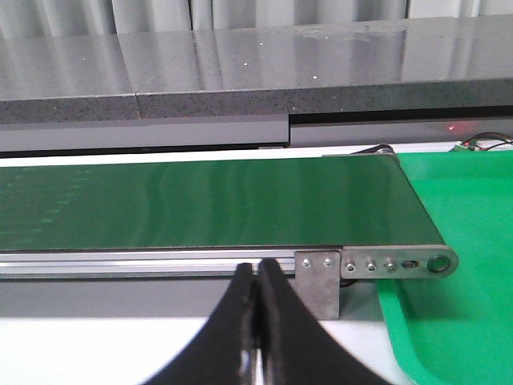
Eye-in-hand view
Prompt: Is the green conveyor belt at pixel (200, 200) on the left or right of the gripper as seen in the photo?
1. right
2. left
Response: 2. left

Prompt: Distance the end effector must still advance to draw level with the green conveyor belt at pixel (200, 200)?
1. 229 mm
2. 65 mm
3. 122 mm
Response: 1. 229 mm

